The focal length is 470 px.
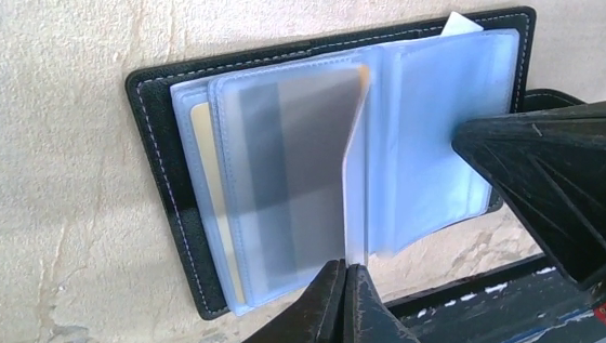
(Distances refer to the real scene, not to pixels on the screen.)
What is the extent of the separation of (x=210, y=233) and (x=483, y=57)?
12.7 cm

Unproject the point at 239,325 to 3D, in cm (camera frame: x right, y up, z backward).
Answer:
(-2.8, -6.9, -21.1)

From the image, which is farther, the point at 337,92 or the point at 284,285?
the point at 284,285

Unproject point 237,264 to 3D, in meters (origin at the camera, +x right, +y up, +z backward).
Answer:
(-0.024, -0.036, -0.182)

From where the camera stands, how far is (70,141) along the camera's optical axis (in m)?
0.150

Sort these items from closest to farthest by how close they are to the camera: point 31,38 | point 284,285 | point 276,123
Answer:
point 31,38
point 276,123
point 284,285

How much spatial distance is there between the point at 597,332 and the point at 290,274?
0.326 meters

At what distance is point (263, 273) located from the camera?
0.189 m

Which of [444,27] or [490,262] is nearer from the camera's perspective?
[444,27]

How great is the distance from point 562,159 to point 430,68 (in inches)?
2.35

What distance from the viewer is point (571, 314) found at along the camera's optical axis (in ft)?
1.080

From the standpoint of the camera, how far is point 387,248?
0.700 ft

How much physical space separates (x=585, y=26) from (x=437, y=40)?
3.63 inches

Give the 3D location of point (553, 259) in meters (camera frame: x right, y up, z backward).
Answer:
(0.097, -0.034, -0.167)

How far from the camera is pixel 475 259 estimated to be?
10.19 inches

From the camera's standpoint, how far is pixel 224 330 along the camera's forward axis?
0.209 meters

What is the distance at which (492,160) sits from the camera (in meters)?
0.180

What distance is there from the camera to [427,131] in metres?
0.190

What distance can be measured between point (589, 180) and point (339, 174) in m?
0.092

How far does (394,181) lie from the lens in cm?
19.6

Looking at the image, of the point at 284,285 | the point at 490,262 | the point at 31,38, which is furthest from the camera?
the point at 490,262

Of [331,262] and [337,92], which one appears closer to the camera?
[331,262]

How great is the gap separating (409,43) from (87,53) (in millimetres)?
104
